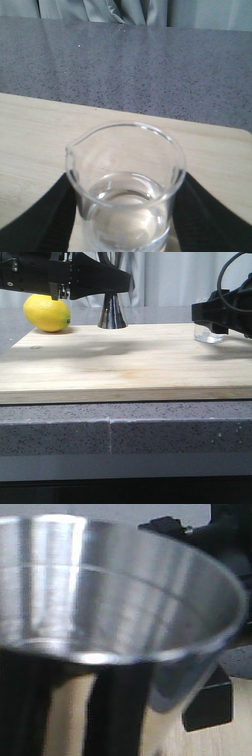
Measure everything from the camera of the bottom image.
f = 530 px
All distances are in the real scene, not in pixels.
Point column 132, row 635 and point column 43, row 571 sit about 2 centimeters from each other.
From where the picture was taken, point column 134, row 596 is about 10 centimeters away.
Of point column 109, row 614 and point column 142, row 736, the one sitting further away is point column 109, row 614.
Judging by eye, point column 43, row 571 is 10 centimeters from the camera.
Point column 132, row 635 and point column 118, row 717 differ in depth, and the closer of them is point column 118, row 717.
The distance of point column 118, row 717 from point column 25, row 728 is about 1 centimeter.
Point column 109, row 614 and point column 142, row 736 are 3 centimeters apart.
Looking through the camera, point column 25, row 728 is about 7 centimeters away.
